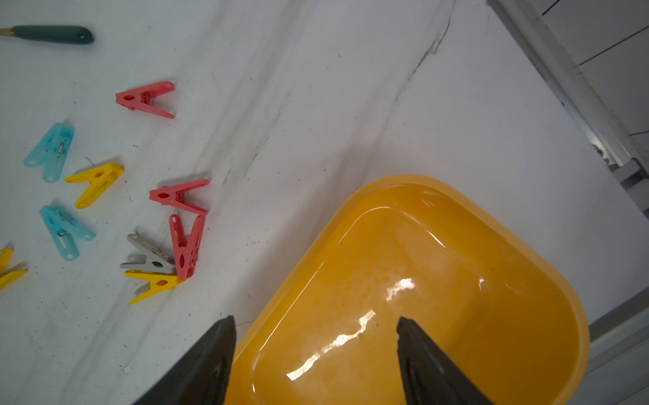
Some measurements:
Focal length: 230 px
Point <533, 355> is four centimetres above the tabletop.
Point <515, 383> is four centimetres above the tabletop.
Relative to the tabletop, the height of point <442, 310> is zero centimetres.
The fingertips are eleven centimetres off the tabletop.
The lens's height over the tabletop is twenty-one centimetres.
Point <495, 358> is two centimetres above the tabletop.
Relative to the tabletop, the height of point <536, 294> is four centimetres.
